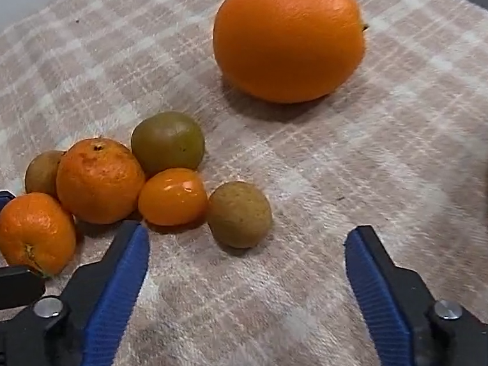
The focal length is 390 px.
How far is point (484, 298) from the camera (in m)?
0.12
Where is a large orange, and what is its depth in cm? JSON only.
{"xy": [289, 39], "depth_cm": 16.5}
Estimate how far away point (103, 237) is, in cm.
16.2
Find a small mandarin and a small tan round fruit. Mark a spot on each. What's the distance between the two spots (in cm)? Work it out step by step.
Small mandarin: at (171, 198), depth ≈ 15.2 cm
Small tan round fruit: at (239, 216), depth ≈ 14.3 cm
Offset in the image plane ≈ 2.7 cm
Depth offset = 15.2 − 14.3 = 0.9 cm
Distance = √(offset in the image plane² + depth offset²) = √(2.7² + 0.9²) = 2.8 cm
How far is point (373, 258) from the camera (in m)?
0.10
